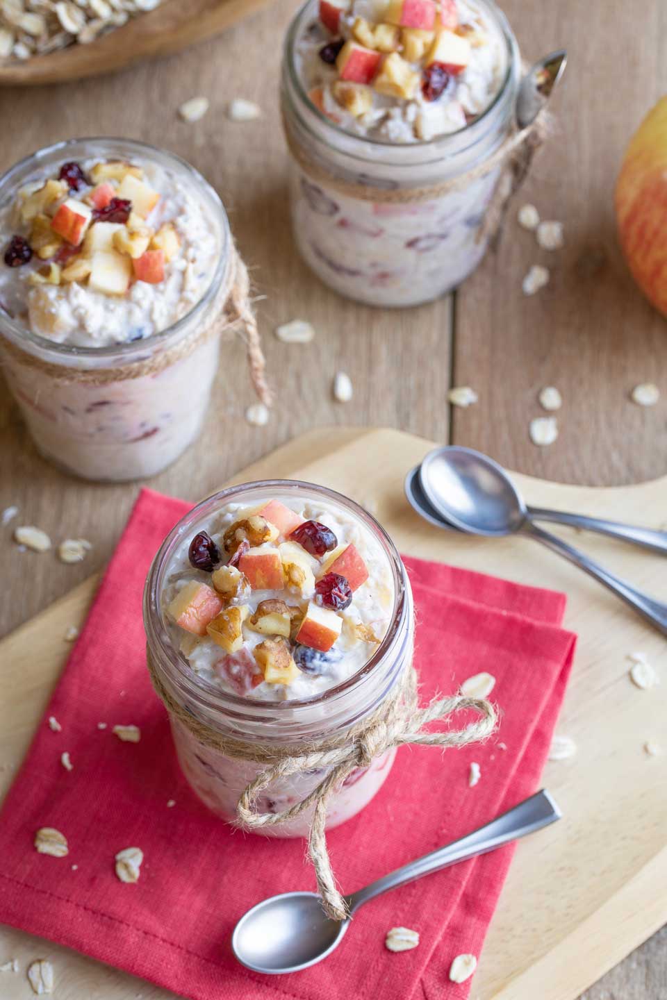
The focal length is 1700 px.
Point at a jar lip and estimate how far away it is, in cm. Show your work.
Pixel: (252, 703)
Opposite edges: (148, 639), (404, 571)
Span in the image = √((404 − 148)² + (639 − 571)²) = 265 px
Real span ≈ 8.2 cm
Distance = focal length × real span ÷ span in the image = 1700 × 8.2 ÷ 265 = 52.6 cm
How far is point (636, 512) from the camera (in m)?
0.677
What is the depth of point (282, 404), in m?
0.726
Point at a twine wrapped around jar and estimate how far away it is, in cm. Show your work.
Pixel: (336, 760)
Opposite edges: (243, 790), (495, 721)
Span in the image = √((495 − 243)² + (790 − 721)²) = 261 px
Real span ≈ 8.2 cm
Distance = focal length × real span ÷ span in the image = 1700 × 8.2 ÷ 261 = 53.4 cm
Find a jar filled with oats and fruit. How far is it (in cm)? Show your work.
Pixel: (276, 639)
Opposite edges: (270, 834), (282, 480)
Span in the image = √((282 − 270)² + (834 − 480)²) = 354 px
Real span ≈ 11.0 cm
Distance = focal length × real span ÷ span in the image = 1700 × 11.0 ÷ 354 = 52.8 cm
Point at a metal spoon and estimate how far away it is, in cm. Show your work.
Pixel: (316, 934)
Opposite edges: (238, 958), (556, 805)
Span in the image = √((556 − 238)² + (958 − 805)²) = 353 px
Real span ≈ 12.1 cm
Distance = focal length × real span ÷ span in the image = 1700 × 12.1 ÷ 353 = 58.3 cm
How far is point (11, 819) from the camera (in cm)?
60.7
